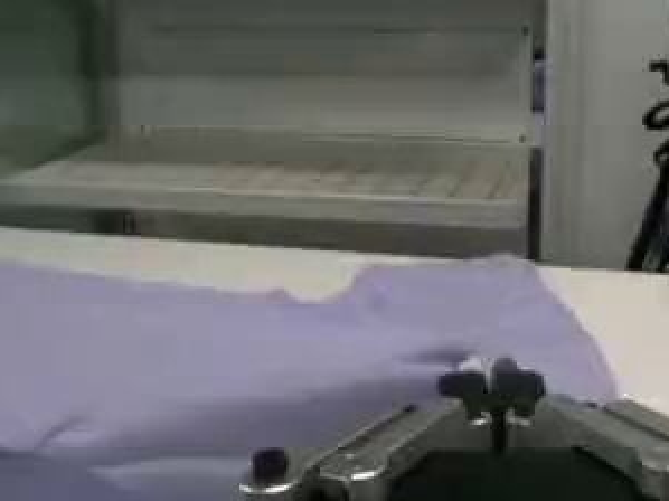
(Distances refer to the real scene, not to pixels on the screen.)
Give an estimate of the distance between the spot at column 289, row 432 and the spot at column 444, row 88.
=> A string stretched from the spot at column 289, row 432 to the spot at column 444, row 88 would measure 1.04 meters.
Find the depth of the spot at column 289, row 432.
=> The range from the camera to the spot at column 289, row 432 is 0.43 meters.
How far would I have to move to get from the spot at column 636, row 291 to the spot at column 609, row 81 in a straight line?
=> The Euclidean distance from the spot at column 636, row 291 to the spot at column 609, row 81 measures 0.91 meters.
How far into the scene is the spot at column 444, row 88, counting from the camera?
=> In camera coordinates, the spot at column 444, row 88 has a depth of 1.36 meters.
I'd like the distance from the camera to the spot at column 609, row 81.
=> The range from the camera to the spot at column 609, row 81 is 1.36 meters.
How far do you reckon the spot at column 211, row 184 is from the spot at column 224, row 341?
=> A string stretched from the spot at column 211, row 184 to the spot at column 224, row 341 would measure 0.72 meters.
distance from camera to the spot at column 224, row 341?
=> From the viewpoint of this photo, the spot at column 224, row 341 is 0.54 meters away.
